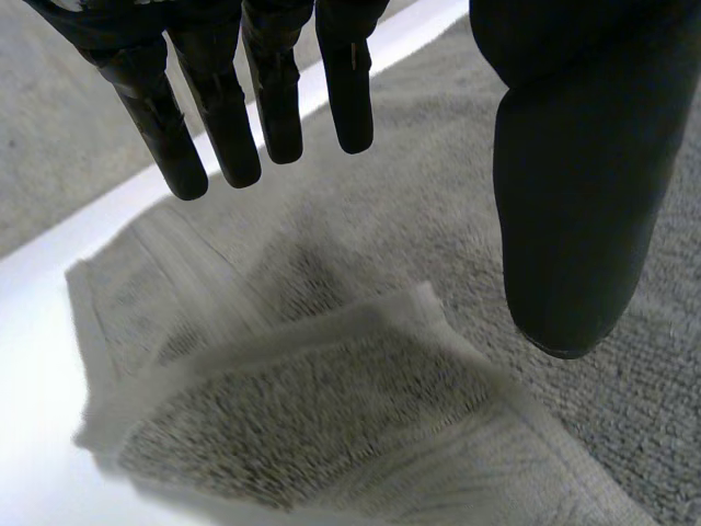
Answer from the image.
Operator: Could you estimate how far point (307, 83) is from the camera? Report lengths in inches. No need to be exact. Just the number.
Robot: 26
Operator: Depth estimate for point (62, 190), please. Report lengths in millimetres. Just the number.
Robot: 542
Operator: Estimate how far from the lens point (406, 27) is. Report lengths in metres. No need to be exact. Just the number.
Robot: 0.65
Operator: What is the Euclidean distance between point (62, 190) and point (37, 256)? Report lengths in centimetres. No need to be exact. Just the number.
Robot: 12
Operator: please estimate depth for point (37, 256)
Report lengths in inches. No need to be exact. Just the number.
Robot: 18
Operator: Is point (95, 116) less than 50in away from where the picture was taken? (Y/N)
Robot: Y
